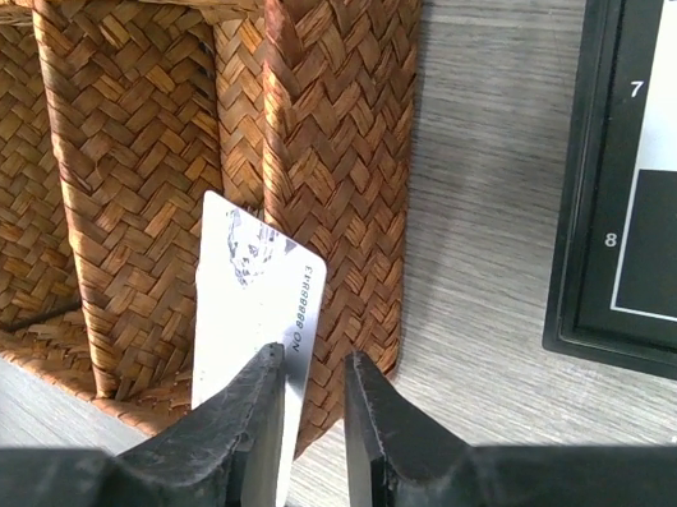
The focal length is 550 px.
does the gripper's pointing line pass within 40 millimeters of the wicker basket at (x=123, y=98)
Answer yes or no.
no
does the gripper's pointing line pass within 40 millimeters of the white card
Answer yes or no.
yes
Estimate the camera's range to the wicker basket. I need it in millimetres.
The estimated depth of the wicker basket from the camera is 203 millimeters.
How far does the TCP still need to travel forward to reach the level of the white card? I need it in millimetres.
The white card lies ahead of the gripper tips, along the gripper axis, by 20 millimeters.
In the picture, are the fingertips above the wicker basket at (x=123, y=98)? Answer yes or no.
No.
